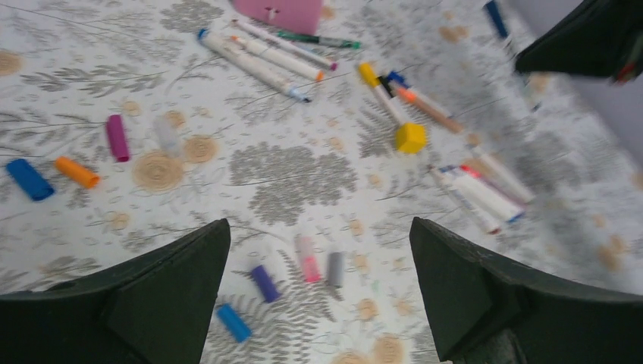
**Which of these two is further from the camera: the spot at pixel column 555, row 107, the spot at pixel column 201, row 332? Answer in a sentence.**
The spot at pixel column 555, row 107 is the more distant one.

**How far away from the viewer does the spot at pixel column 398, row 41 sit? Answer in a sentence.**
It's 19.1 in away.

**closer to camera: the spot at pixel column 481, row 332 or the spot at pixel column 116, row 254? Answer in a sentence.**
The closer one is the spot at pixel column 481, row 332.

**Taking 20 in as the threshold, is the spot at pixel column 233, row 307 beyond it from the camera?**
no

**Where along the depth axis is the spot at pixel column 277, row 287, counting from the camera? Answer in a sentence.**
It's roughly 10.9 in from the lens.

